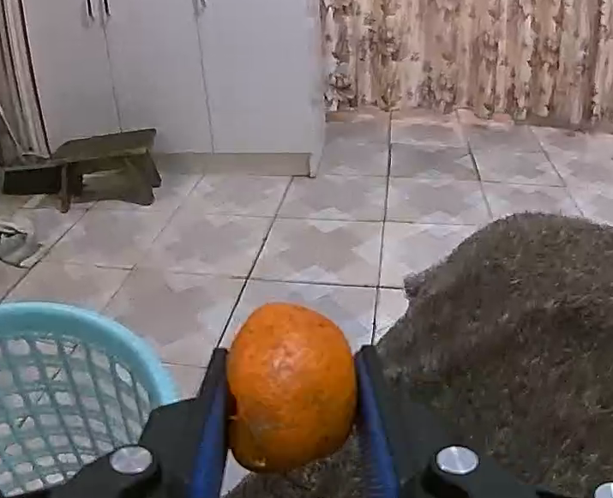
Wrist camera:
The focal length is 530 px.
Depth estimate for the spot at column 319, row 206, please. [inches] Round it.
=> 60 in
How far away from the viewer does the shaggy grey rug at column 590, row 347 sit? [inches] Round it.
=> 10 in
Camera distance of the spot at column 203, row 161? [inches] Round it.
=> 68 in
